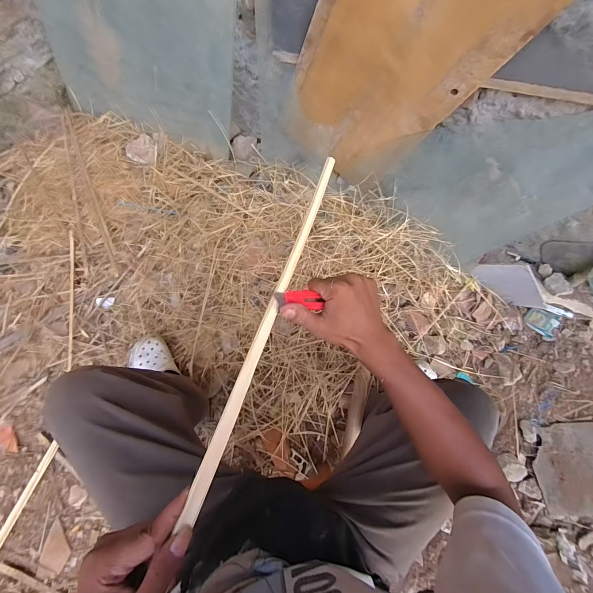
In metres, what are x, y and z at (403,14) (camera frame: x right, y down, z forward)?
(0.224, -0.590, 0.653)

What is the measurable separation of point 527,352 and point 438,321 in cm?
28.3

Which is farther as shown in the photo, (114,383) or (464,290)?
(464,290)

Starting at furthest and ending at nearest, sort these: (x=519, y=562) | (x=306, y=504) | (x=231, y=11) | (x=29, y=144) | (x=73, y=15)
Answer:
(x=29, y=144) > (x=73, y=15) > (x=231, y=11) > (x=306, y=504) > (x=519, y=562)

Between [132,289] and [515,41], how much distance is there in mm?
1115

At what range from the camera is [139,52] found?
37.41 inches

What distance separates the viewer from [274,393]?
0.868 meters

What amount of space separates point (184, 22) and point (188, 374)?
982mm

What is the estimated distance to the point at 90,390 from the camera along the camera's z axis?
442 millimetres

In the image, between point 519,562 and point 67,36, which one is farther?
point 67,36

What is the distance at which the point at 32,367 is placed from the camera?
34.78 inches

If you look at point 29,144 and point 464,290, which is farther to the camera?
point 29,144

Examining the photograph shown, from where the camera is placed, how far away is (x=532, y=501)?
798 mm

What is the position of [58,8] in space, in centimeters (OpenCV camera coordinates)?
(-72.3, -87.3, 94.6)

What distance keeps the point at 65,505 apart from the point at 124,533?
75.1cm

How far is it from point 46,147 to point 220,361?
38.93 inches

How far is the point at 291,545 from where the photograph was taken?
1.392ft

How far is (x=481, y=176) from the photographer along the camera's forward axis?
2.647ft

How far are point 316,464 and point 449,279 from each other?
658 millimetres

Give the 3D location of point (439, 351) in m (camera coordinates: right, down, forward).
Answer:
(0.416, 0.161, 0.910)

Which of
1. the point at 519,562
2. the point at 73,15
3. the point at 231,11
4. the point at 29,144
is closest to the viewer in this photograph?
the point at 519,562

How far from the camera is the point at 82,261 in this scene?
0.979 metres

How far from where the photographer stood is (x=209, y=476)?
28.6 cm
